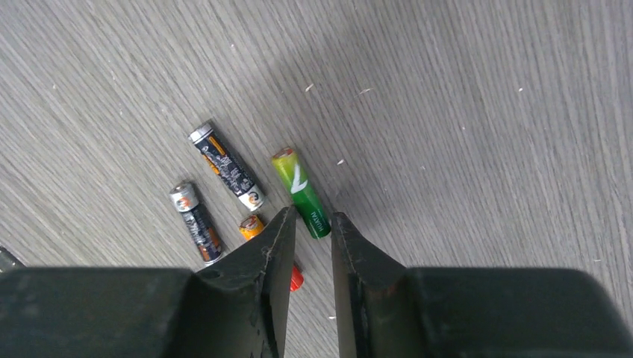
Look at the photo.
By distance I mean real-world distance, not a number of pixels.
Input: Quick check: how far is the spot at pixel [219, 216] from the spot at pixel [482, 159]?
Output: 4.9 inches
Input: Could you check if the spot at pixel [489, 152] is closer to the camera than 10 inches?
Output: yes
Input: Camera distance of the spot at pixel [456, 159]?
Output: 5.6 inches
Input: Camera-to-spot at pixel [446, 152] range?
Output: 5.5 inches
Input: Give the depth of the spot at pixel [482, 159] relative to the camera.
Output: 5.6 inches
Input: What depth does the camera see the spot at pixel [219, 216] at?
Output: 6.1 inches
